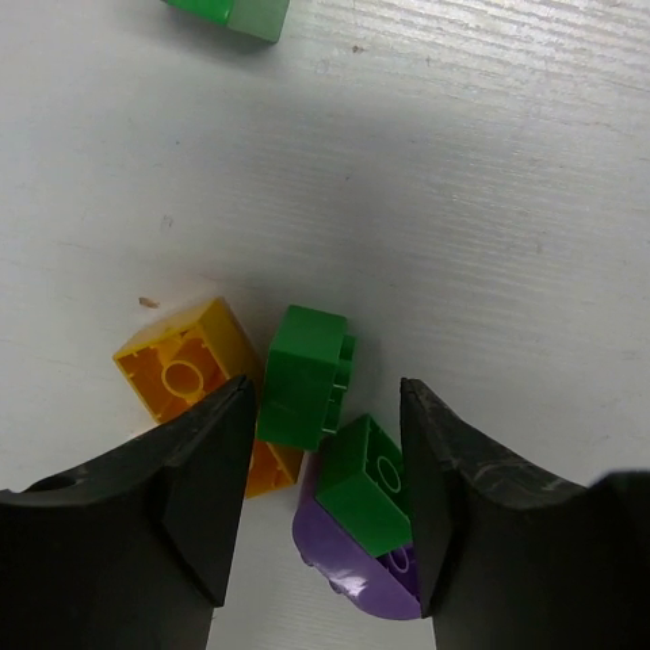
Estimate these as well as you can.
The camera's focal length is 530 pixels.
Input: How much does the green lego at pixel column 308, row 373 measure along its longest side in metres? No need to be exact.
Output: Best guess, 0.04 meters.
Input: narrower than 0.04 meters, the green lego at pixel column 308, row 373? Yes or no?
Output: Yes.
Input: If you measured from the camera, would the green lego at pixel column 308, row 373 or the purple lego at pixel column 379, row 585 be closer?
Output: Going with the green lego.
